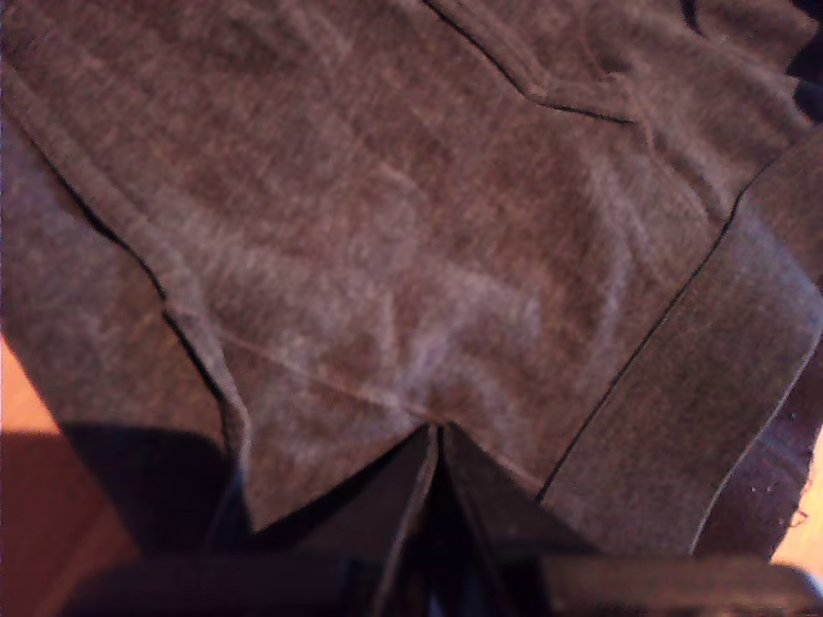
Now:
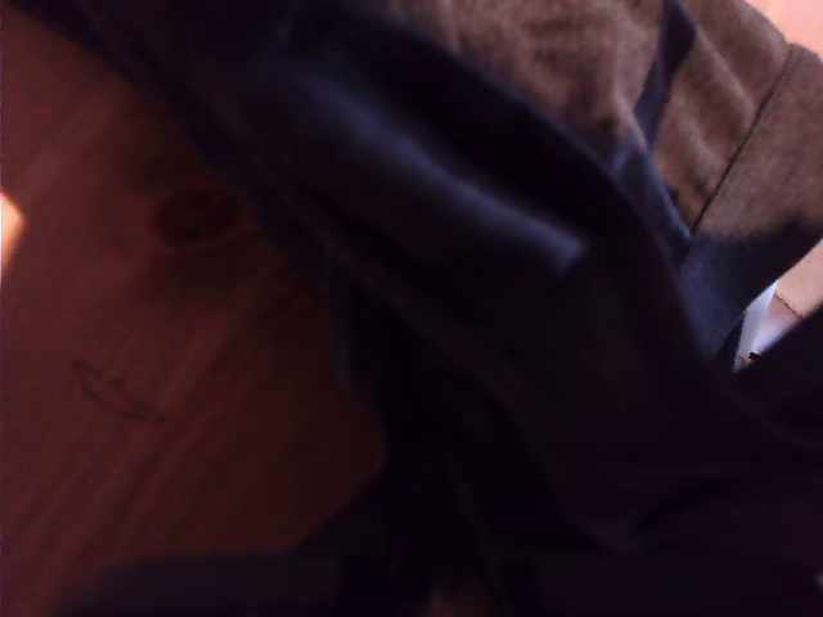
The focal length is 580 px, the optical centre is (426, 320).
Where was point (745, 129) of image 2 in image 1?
out of view
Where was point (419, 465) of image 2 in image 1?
on the gripper
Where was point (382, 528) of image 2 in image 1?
on the gripper
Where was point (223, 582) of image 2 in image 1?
on the gripper
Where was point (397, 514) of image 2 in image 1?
on the gripper
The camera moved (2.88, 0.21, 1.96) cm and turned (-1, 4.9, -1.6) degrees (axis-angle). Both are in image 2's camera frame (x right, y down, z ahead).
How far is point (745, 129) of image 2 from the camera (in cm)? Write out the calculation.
Same point in image 1: out of view, so can't triangulate
Depth by eye ≈ 15.5 cm
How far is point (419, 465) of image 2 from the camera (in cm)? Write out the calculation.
Same point in image 1: it moves with the camera, so can't triangulate
Depth by eye ≈ 10.8 cm
